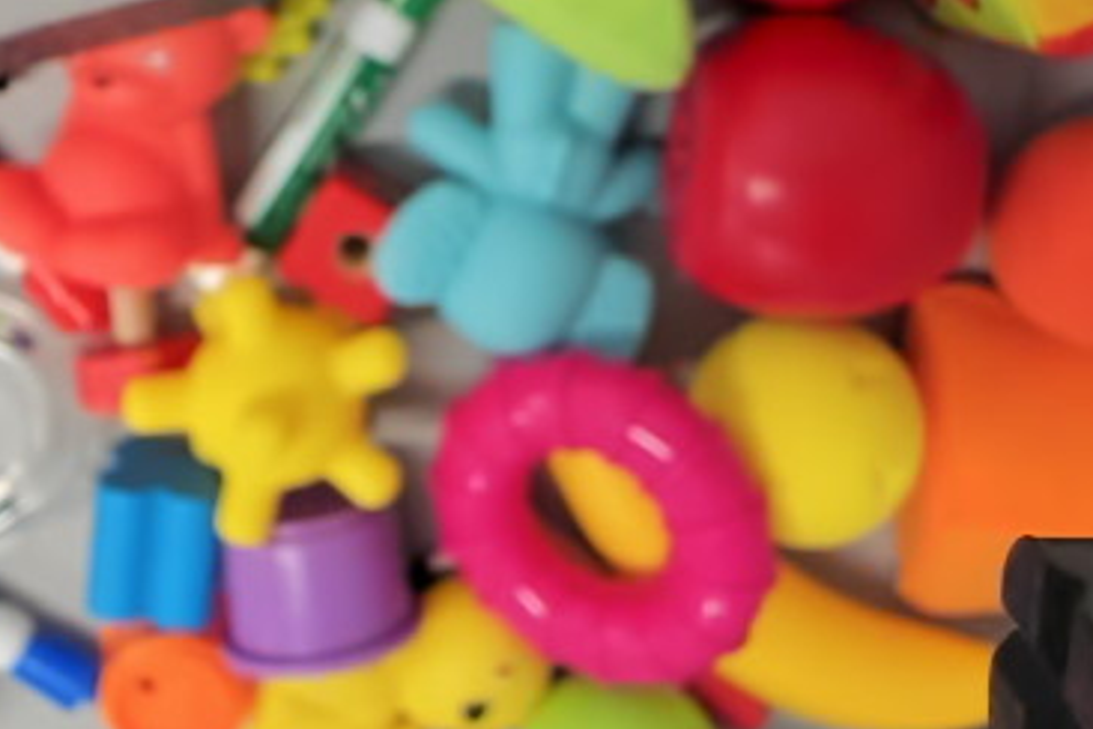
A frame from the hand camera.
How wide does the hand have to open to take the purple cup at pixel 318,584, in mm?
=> 50 mm wide.
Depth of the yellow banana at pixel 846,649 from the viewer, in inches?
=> Estimated at 17.0 in.
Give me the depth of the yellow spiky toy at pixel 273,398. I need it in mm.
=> 387 mm from the camera.
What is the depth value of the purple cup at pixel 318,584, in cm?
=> The purple cup at pixel 318,584 sits about 40.3 cm away.
